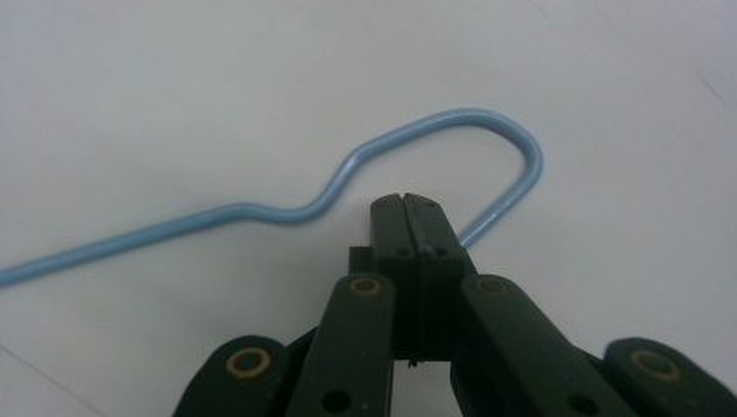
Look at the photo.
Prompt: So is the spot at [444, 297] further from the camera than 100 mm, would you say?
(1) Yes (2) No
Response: 2

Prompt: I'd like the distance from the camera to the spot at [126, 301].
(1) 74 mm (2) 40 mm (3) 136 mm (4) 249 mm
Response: 3

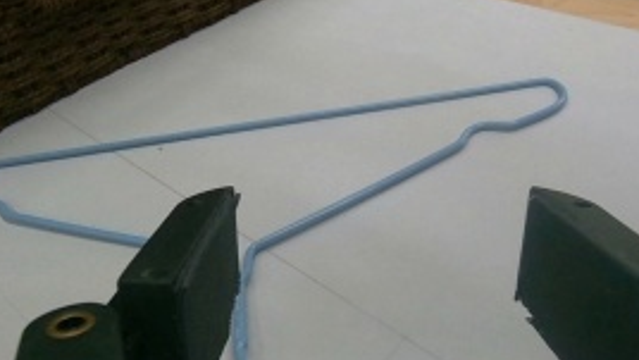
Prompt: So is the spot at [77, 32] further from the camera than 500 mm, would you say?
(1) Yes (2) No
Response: 2

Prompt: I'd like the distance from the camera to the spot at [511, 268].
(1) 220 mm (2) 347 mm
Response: 1

